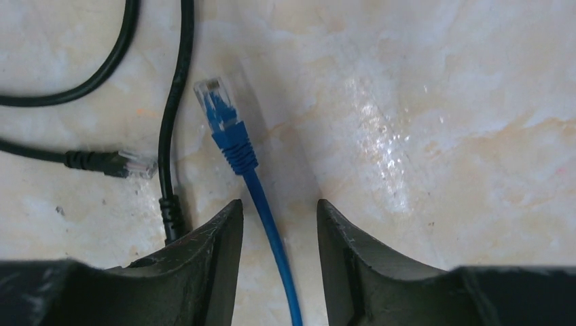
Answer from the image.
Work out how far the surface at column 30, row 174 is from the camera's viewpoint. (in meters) 0.152 m.
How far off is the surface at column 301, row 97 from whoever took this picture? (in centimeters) 13.8 cm.
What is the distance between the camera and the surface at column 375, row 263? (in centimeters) 7.4 cm.
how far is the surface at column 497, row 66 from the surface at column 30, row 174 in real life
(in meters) 0.236 m.
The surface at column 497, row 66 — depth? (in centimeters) 13.2 cm.
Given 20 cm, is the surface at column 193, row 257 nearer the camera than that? Yes.
